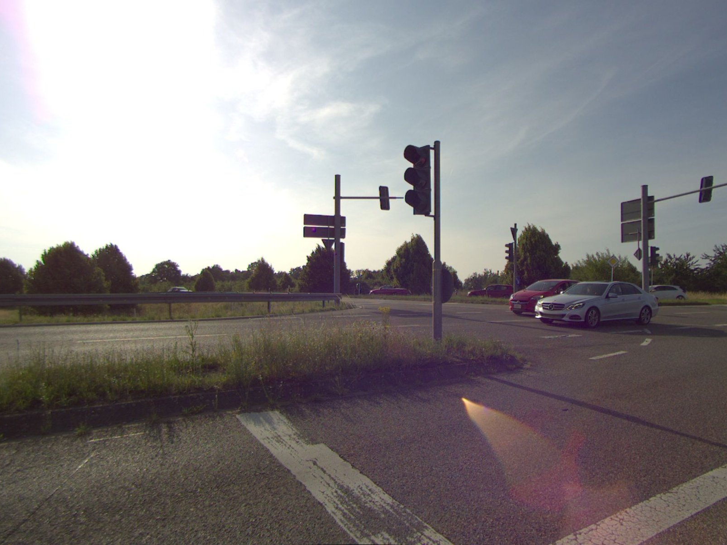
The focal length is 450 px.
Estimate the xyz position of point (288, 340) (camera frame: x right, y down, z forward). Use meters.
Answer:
(-1.06, 0.93, 6.33)

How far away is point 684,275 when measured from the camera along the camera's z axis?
66.7 m

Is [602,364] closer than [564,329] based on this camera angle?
Yes

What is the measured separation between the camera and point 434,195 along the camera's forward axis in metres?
7.92

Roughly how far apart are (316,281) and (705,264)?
5862 cm

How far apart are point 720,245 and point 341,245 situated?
6865 cm

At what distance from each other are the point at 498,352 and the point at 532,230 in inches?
1686

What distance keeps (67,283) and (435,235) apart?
127 ft

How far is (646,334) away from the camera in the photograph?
460 inches

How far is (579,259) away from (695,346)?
66289mm

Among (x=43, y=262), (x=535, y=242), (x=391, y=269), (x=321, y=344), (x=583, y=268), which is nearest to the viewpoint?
(x=321, y=344)

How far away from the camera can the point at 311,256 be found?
64.8 metres

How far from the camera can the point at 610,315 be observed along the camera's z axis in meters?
14.8

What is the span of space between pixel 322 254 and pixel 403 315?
51362mm

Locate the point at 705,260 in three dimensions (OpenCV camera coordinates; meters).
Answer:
(52.14, -1.78, 68.82)

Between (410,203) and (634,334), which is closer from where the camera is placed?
(410,203)

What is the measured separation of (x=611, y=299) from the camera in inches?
579

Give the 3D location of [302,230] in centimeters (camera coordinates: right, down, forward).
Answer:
(-351, -229, 2572)

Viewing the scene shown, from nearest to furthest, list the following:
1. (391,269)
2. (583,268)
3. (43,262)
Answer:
(43,262) → (391,269) → (583,268)

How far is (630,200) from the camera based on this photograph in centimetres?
3000

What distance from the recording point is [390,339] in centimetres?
719

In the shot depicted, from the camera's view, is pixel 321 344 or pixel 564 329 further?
pixel 564 329

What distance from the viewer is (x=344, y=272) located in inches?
2633
